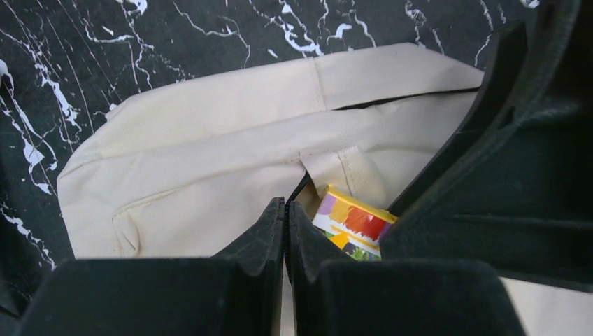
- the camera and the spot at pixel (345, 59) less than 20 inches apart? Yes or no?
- Yes
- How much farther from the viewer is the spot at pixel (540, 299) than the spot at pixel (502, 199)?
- 3.6 inches
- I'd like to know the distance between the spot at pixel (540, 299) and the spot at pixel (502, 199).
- 5.9 inches
